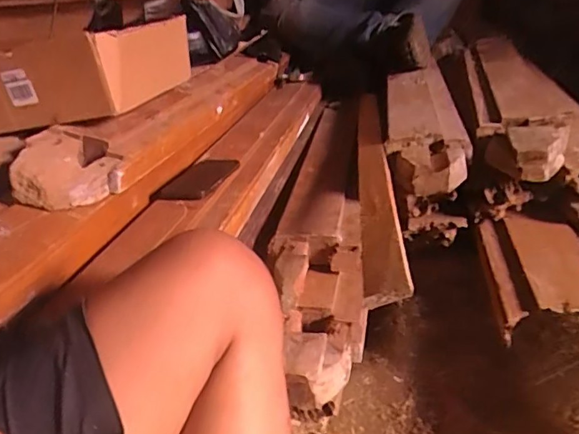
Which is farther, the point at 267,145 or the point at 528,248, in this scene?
the point at 267,145

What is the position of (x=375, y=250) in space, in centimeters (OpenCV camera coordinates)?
(8.8, 3.5, 52.0)

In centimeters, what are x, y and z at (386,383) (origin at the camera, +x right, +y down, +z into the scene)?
(15.7, 27.0, 81.1)

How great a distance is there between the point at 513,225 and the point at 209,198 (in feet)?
1.64

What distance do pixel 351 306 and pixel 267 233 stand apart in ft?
0.58

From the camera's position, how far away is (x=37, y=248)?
1.632ft

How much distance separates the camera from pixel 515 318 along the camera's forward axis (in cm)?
64.6

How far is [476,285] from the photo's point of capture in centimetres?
102.8

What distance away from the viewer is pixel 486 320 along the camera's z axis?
3.145 feet

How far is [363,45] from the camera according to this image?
5.076 ft

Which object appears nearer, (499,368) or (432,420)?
(432,420)

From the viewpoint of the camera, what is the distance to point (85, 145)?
2.163 ft

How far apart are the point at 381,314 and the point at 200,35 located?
656 mm

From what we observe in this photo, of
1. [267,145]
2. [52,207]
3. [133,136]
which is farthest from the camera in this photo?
[267,145]

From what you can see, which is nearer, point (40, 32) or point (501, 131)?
point (501, 131)

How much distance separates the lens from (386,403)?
2.517 ft

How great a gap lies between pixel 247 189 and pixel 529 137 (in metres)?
0.44

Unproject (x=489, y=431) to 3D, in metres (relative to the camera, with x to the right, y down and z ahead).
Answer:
(0.279, 0.300, 0.705)

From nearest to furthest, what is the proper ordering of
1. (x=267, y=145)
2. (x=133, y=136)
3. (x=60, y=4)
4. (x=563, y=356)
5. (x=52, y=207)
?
(x=52, y=207) → (x=133, y=136) → (x=563, y=356) → (x=267, y=145) → (x=60, y=4)

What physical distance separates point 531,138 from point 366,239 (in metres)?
0.40

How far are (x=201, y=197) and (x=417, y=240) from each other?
0.42m

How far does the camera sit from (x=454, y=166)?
754mm

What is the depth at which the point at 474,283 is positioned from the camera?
1.03m
